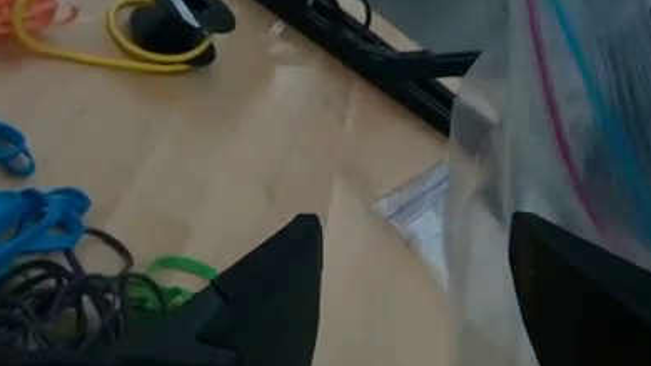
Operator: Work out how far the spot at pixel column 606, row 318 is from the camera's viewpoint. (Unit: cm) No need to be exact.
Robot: 7 cm
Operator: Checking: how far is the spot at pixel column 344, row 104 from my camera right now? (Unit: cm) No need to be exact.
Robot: 52 cm
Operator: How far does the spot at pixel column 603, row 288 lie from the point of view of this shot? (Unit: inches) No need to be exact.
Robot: 3 in
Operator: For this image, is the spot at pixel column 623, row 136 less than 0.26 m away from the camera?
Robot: yes
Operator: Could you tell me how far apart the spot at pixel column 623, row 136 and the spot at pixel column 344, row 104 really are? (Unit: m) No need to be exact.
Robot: 0.40 m
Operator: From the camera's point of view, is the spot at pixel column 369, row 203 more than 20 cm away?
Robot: yes
